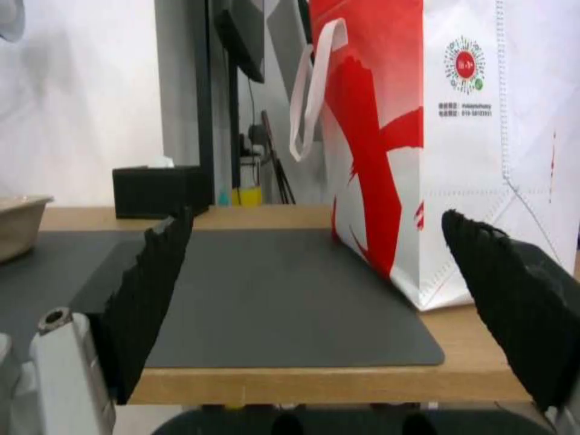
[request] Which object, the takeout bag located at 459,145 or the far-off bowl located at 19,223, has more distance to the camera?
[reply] The far-off bowl
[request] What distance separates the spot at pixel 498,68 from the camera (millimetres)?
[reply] 297mm
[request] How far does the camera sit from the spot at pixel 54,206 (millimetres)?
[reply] 895mm
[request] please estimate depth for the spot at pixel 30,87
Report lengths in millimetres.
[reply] 858mm
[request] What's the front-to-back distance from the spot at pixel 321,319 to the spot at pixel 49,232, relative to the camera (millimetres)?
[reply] 315mm
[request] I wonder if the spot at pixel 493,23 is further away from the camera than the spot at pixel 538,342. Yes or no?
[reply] Yes
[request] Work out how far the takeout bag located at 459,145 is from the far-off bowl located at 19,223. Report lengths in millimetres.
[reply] 620mm
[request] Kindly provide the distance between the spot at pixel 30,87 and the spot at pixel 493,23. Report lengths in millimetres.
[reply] 1137mm
